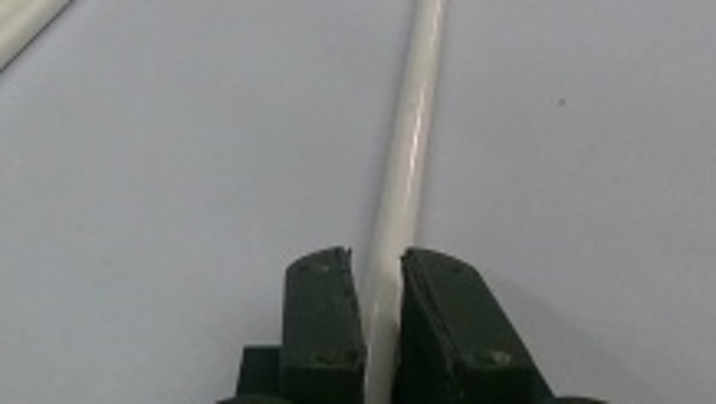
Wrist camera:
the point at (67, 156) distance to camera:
0.132 metres.
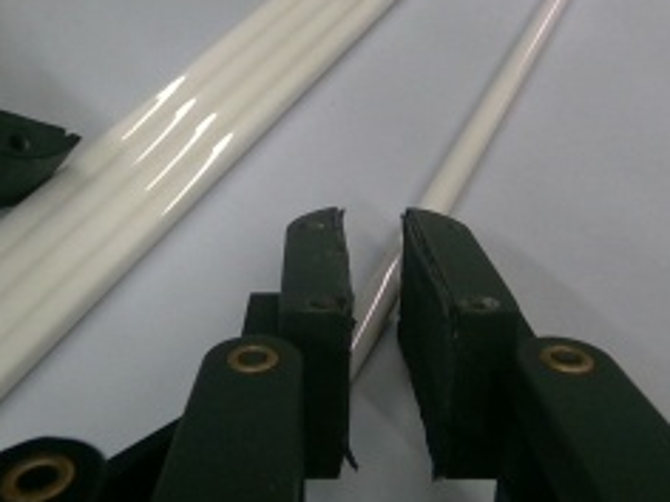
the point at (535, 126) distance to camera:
0.126 metres.
